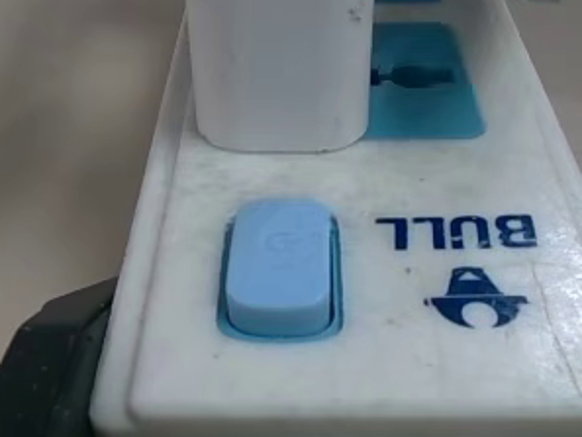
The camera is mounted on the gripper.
the blue switch near x=277, y=271 distance from lens: 3.1 inches.
depth at the power strip near x=443, y=338: 3.0 inches.
depth at point x=300, y=330: 3.0 inches.
distance camera to point x=508, y=22: 4.6 inches.
depth to point x=535, y=367: 2.9 inches.
point x=453, y=55 distance from viewpoint: 4.2 inches.
the power strip near x=443, y=338 distance from point x=453, y=55: 1.8 inches.
camera range to point x=328, y=218: 3.3 inches.
